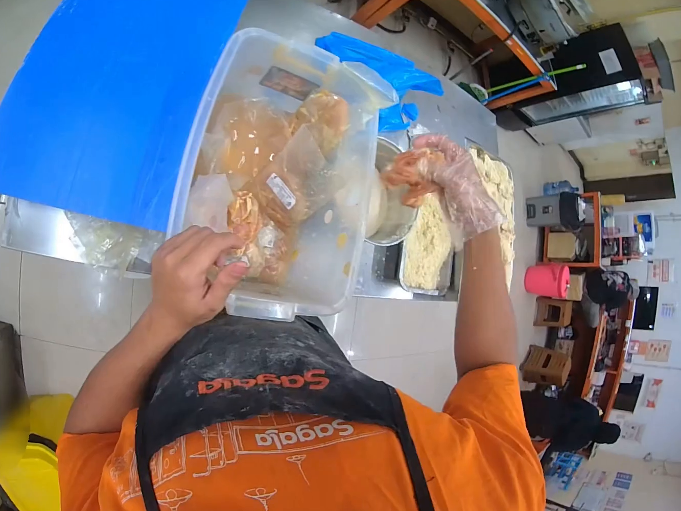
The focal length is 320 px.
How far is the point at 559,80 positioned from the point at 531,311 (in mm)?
2178

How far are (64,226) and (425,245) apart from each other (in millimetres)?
854

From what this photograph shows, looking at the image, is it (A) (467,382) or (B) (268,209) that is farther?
(B) (268,209)

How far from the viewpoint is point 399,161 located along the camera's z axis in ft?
1.373

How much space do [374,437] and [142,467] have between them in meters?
0.184

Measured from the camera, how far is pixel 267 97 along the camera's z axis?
0.552 meters

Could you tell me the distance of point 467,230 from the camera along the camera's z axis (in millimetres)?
394

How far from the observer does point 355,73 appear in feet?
1.516

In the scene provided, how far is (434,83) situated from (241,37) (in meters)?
0.527

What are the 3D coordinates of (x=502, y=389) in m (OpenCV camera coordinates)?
(0.208, 0.171, 0.338)

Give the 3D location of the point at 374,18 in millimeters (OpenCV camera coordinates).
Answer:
(241, -1407, 1496)

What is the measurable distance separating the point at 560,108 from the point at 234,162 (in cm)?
282.0

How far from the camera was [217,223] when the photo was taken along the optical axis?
0.412 meters

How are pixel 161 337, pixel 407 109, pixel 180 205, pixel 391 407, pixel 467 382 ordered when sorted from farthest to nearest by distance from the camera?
pixel 407 109, pixel 467 382, pixel 180 205, pixel 161 337, pixel 391 407

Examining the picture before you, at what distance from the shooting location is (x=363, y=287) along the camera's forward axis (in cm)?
77.7

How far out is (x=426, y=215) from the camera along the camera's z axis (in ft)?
2.830

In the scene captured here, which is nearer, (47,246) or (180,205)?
(180,205)

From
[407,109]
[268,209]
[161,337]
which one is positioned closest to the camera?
[161,337]

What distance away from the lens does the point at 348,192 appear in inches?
20.61

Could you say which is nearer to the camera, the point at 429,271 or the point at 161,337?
the point at 161,337

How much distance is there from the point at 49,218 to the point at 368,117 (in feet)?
2.035

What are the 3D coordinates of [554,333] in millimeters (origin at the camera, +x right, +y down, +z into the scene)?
(2530, 938, 3012)

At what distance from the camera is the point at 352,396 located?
10.48 inches
